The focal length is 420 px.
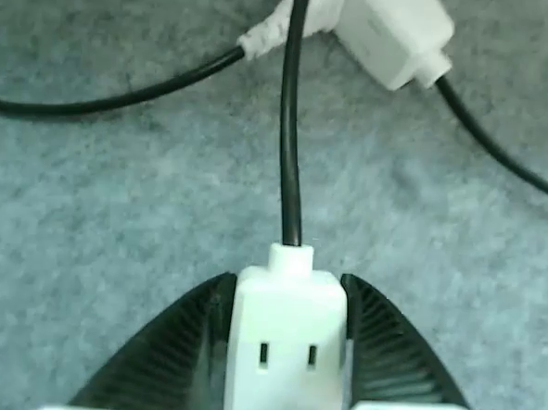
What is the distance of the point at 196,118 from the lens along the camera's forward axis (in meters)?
0.15

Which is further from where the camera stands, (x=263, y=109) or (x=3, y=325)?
(x=263, y=109)

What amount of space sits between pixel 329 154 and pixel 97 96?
84 mm

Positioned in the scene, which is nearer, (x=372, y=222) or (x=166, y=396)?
(x=166, y=396)

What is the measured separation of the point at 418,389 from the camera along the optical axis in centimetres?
8.4

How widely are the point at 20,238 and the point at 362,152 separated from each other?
0.12 meters

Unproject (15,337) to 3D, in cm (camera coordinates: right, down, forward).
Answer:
(-7.6, 3.9, 12.3)

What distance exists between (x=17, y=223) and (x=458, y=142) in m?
0.15

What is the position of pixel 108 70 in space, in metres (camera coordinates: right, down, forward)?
(-0.059, -0.048, 0.152)

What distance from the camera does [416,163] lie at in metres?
0.15

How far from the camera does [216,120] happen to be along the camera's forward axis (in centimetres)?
14.9

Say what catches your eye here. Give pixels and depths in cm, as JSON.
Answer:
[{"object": "white outlet socket", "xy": [286, 330], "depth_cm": 10.6}]

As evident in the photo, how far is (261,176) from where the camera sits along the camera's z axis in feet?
0.47

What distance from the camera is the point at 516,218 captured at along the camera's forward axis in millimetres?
149

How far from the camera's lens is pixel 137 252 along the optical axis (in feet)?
0.44

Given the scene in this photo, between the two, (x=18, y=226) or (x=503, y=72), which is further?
(x=503, y=72)

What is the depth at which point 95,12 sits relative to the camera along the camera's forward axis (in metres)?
0.16
